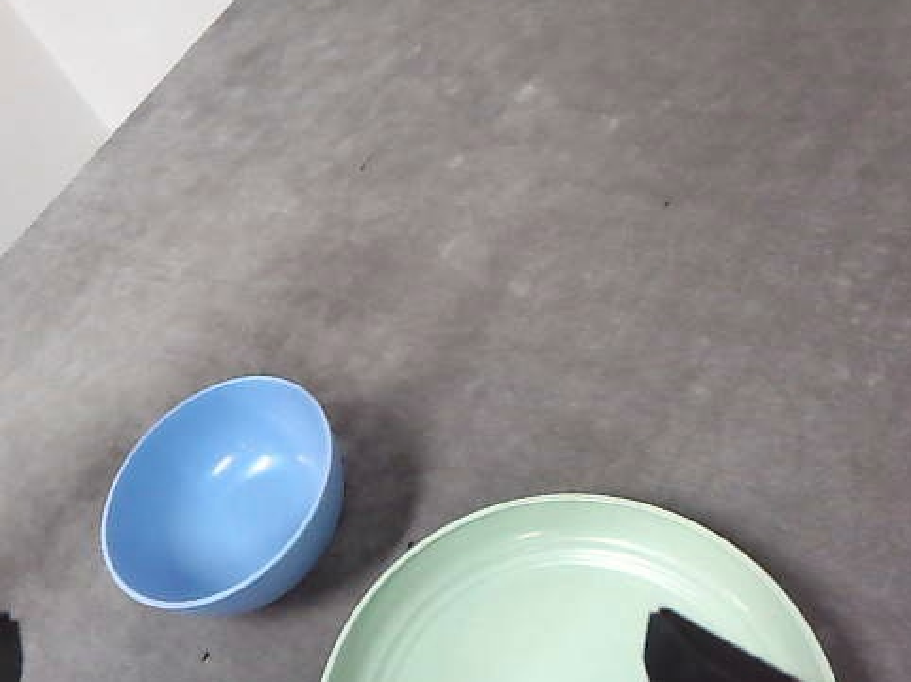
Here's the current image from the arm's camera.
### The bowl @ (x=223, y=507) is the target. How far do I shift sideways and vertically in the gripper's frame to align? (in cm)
6 centimetres left and 14 centimetres down

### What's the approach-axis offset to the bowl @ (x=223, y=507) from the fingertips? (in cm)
Approx. 33 centimetres

